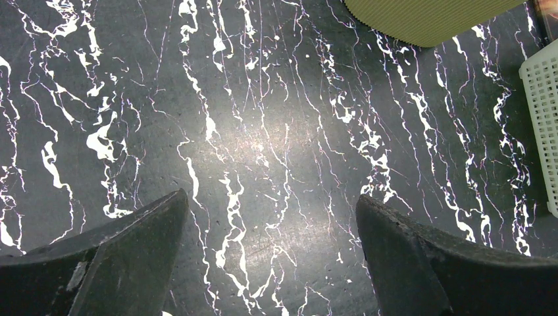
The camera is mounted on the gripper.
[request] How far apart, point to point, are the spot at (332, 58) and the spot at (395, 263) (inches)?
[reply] Looks like 14.1 inches.
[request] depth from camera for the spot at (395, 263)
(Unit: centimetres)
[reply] Maybe 10.3 centimetres.
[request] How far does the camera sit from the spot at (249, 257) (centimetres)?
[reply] Roughly 35.7 centimetres.
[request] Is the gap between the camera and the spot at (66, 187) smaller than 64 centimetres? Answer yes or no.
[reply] yes
